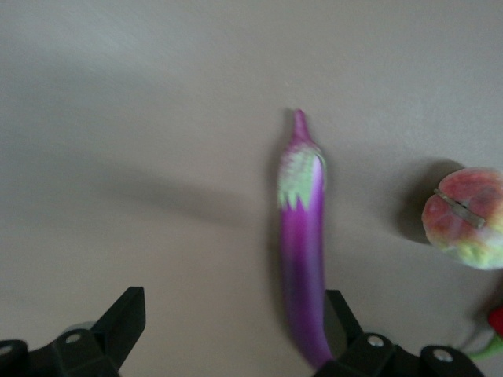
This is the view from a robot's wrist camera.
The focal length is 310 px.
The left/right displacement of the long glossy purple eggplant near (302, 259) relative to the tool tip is 5cm right.
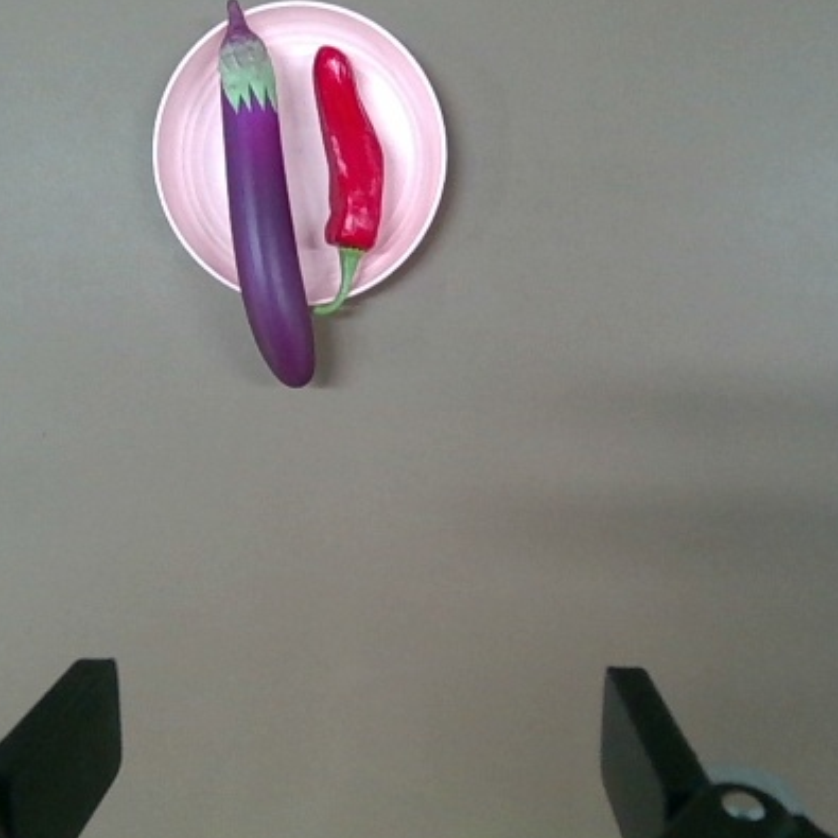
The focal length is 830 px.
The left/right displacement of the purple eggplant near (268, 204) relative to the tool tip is 8cm left.
